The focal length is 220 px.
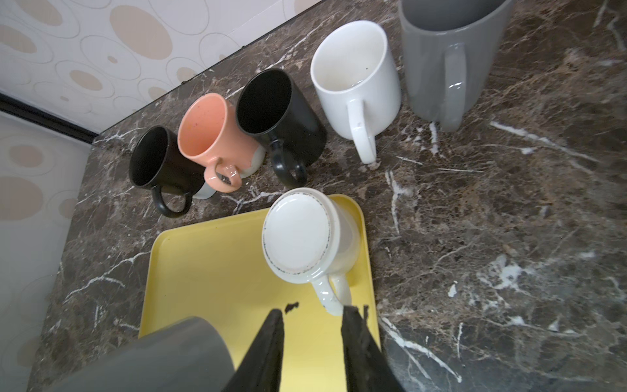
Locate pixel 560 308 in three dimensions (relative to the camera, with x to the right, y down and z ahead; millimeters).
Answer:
(199, 87, 176)

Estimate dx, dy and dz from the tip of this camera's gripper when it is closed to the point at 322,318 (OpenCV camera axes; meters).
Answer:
(0.012, 0.083, 0.155)

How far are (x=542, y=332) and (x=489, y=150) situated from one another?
0.154 meters

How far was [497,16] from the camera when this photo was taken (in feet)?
0.478

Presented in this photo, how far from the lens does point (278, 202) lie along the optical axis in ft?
0.702

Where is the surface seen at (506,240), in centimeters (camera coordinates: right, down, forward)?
(17.8, 4.1, 20.0)

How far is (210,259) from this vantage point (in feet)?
1.126

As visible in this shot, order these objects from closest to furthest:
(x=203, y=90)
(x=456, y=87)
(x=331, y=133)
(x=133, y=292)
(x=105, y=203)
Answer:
(x=456, y=87) → (x=331, y=133) → (x=133, y=292) → (x=203, y=90) → (x=105, y=203)

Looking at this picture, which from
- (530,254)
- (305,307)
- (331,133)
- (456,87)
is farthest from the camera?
(331,133)

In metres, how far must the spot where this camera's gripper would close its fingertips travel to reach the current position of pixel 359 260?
0.163

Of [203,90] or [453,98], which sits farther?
[203,90]

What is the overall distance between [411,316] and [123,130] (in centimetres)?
77.7

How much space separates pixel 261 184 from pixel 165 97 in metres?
0.408

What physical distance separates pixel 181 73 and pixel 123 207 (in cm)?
33.0

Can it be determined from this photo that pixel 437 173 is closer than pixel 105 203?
Yes

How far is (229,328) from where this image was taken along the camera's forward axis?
0.975 feet

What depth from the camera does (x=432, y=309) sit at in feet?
0.692

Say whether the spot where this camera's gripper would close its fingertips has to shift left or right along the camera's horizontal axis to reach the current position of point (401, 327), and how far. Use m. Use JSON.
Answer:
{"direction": "right", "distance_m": 0.089}

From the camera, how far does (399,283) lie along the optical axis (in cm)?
22.8

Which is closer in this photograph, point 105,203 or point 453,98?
point 453,98

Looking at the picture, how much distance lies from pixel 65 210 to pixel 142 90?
402 mm

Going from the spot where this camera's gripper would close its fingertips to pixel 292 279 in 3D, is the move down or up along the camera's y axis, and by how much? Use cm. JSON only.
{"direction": "down", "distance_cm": 2.0}

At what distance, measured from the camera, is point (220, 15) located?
0.440 metres

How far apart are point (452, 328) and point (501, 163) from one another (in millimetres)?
156

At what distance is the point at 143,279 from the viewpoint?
1.323 feet

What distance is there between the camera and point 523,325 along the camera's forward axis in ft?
0.598

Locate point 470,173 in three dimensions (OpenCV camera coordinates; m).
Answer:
(0.162, -0.019, 0.226)
